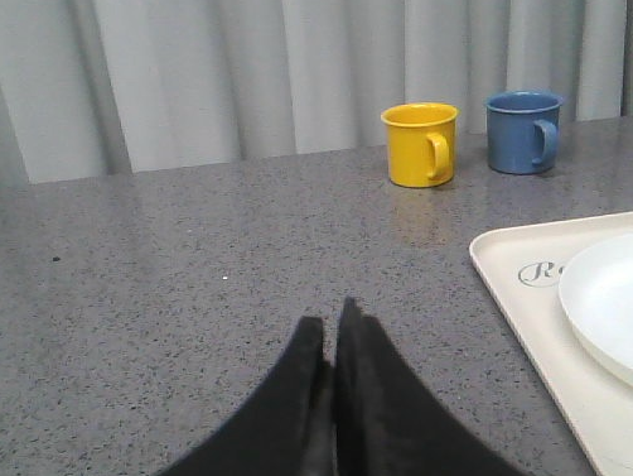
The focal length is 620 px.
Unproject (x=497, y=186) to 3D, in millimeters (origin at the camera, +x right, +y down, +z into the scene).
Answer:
(176, -50, 595)

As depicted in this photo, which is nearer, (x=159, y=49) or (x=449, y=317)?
(x=449, y=317)

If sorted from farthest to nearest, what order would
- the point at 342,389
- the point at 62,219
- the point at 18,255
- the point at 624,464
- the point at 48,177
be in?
the point at 48,177
the point at 62,219
the point at 18,255
the point at 624,464
the point at 342,389

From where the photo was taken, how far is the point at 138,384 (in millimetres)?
382

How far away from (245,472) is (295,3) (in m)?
0.655

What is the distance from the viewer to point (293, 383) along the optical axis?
0.090 m

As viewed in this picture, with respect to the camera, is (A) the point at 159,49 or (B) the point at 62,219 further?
(A) the point at 159,49

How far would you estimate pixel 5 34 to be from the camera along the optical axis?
2.158ft

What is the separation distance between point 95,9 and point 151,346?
0.410 metres

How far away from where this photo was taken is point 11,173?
745 mm

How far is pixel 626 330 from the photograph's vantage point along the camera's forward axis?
14.55 inches

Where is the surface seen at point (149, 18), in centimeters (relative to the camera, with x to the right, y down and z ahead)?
(-17.7, -23.3, 66.0)

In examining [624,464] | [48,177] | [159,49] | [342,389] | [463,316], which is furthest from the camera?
[48,177]

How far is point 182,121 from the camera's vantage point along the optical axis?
71.6 cm

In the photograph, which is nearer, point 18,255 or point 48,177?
point 18,255

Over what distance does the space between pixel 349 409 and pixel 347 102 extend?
2.126 feet

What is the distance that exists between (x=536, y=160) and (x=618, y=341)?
27.9 cm

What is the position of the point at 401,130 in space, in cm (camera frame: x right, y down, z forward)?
(8.2, -10.3, 58.8)

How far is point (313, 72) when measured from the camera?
2.289 ft

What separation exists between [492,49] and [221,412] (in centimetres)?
54.7

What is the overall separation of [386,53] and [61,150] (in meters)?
0.389

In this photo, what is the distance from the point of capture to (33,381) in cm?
39.7

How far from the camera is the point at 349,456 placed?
90mm
